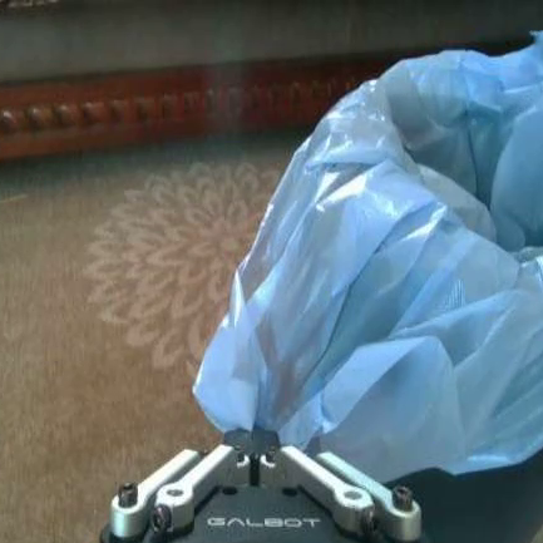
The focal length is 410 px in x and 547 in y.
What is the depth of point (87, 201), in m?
0.723
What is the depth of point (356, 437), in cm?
18.2
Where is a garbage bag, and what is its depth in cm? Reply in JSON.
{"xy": [427, 316], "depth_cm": 18.4}
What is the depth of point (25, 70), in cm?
59.7
